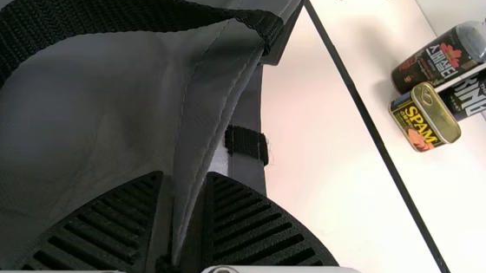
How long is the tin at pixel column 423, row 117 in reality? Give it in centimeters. About 9.2 centimeters
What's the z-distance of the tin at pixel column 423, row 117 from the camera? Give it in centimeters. About 49.5 centimeters
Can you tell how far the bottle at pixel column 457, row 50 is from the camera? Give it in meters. About 0.474 meters
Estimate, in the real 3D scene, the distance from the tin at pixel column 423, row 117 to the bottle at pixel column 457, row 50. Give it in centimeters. About 10.2 centimeters
